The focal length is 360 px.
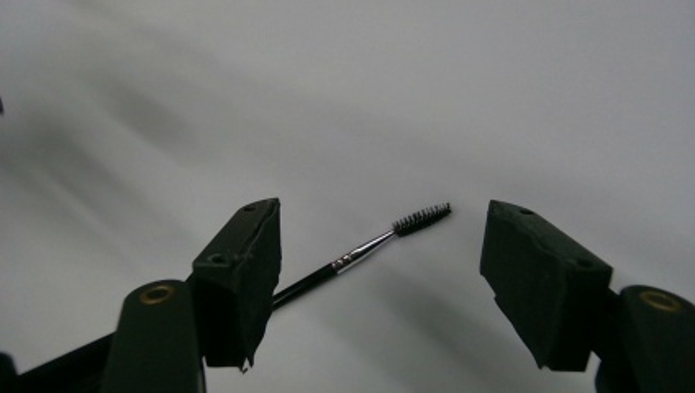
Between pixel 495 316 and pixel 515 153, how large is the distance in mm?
74

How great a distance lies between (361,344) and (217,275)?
0.09 meters

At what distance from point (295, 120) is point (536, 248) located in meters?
0.15

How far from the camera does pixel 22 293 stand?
180 millimetres

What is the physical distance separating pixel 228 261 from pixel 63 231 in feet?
0.59

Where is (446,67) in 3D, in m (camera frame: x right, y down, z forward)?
(0.054, -0.069, 0.192)

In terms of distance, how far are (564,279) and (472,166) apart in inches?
4.05

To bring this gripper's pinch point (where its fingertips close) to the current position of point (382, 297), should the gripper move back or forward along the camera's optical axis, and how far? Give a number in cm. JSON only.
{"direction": "forward", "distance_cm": 3.5}

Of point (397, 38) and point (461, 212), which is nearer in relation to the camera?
point (461, 212)

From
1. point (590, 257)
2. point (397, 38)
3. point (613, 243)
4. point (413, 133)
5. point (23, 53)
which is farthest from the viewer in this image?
point (23, 53)

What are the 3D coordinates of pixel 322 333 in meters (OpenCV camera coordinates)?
(-0.010, 0.056, 0.145)

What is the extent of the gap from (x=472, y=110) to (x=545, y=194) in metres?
0.05

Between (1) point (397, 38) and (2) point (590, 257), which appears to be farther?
(1) point (397, 38)

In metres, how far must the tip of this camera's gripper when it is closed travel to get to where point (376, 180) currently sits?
0.06

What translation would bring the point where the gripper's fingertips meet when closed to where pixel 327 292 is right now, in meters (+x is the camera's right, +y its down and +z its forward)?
(-0.017, 0.034, 0.040)

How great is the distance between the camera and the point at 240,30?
236 mm

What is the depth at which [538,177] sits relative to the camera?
0.16 m

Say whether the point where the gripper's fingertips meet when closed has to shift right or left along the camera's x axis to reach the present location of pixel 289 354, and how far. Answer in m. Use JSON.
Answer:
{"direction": "left", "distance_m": 0.032}

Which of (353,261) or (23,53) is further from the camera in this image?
(23,53)

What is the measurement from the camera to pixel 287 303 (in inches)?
6.02

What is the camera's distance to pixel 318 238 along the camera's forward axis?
0.535 ft

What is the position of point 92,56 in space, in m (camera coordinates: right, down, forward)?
(-0.183, -0.101, 0.254)

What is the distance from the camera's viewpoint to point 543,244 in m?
0.07

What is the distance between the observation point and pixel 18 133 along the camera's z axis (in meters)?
0.23

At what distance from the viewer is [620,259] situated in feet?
0.45

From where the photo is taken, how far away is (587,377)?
99mm

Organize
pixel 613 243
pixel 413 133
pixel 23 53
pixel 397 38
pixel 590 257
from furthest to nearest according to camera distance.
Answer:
1. pixel 23 53
2. pixel 397 38
3. pixel 413 133
4. pixel 613 243
5. pixel 590 257
